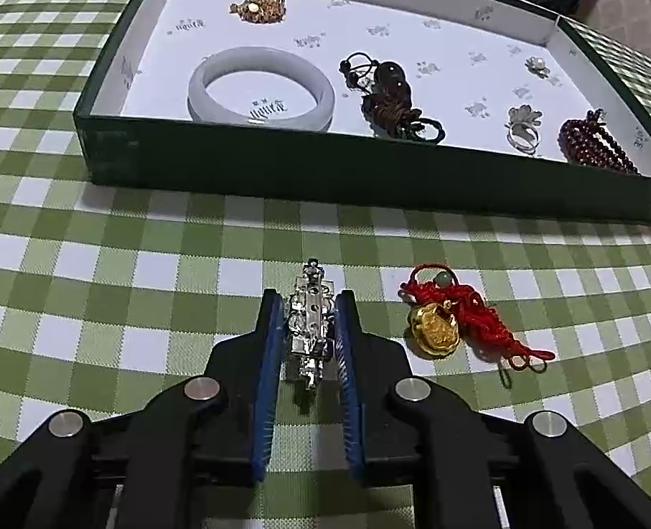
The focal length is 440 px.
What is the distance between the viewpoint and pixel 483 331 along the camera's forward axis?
0.148 meters

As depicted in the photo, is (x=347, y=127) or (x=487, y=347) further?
(x=347, y=127)

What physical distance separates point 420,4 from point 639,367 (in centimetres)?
29.3

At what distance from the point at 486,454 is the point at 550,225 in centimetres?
16.4

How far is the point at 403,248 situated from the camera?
0.561ft

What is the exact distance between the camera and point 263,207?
167 mm

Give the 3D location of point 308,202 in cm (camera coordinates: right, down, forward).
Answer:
(-0.7, -2.4, 17.3)

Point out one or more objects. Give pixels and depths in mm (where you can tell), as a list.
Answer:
- white bangle (262,89)
- silver ring (521,133)
- green tray (381,181): 166 mm
- silver rhinestone brooch (311,331): 128 mm

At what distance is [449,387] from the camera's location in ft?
0.469

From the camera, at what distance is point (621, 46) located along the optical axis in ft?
1.625

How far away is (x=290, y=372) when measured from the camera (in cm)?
13.0

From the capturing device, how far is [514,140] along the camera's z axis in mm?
226

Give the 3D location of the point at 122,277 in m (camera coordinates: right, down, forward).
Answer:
(-0.067, 0.006, 0.137)

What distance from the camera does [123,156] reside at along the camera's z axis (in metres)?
0.141

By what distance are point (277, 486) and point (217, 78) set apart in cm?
18.2

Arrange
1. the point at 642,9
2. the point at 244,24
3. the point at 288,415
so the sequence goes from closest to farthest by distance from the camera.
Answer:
the point at 288,415 < the point at 244,24 < the point at 642,9

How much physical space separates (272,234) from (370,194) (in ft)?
0.139

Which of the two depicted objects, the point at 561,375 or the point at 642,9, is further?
the point at 642,9
